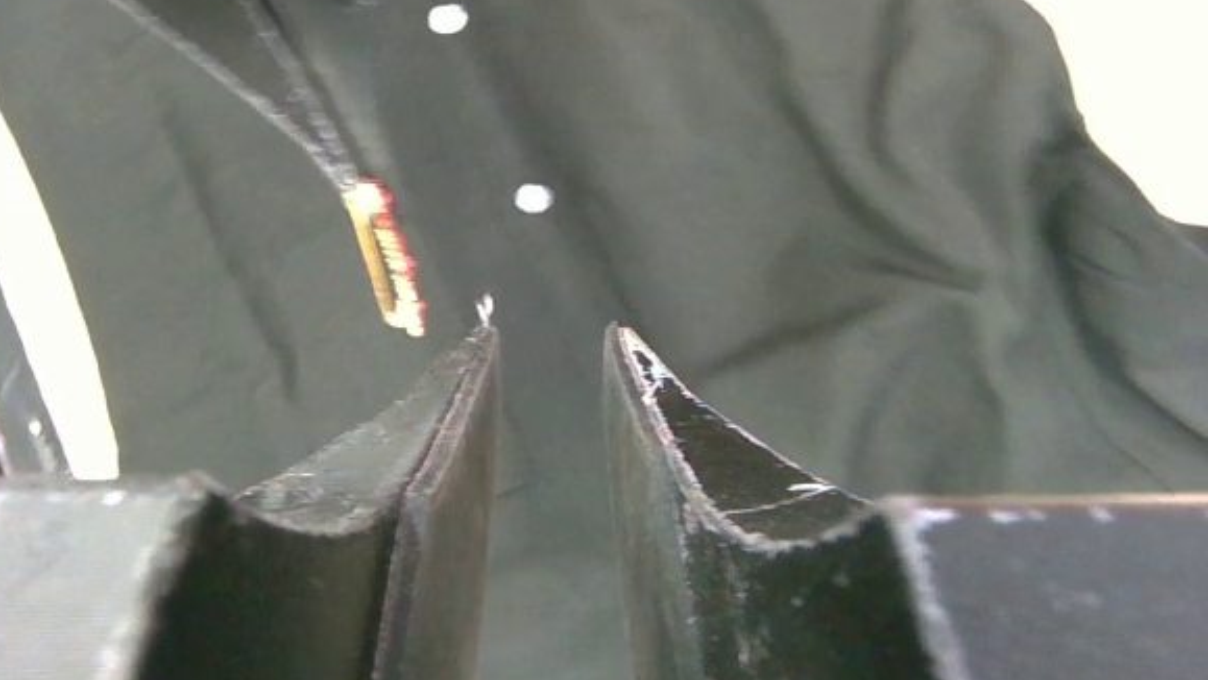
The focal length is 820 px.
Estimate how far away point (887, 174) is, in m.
0.31
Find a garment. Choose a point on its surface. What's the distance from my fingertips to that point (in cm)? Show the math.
Where the fingertips would meet: at (549, 345), depth: about 14.9 cm
Garment: at (812, 149), depth: about 32.3 cm
Forward = object depth - fingertip depth = 32.3 - 14.9 = 17.4 cm
Right of the fingertips: about 10.2 cm
Down from the fingertips: about -5.6 cm
Distance = sqrt(forward^2 + right^2 + down^2) = sqrt(17.4^2 + 10.2^2 + (-5.6)^2) = 20.9 cm
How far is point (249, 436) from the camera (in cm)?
35.6
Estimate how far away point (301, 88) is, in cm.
19.2
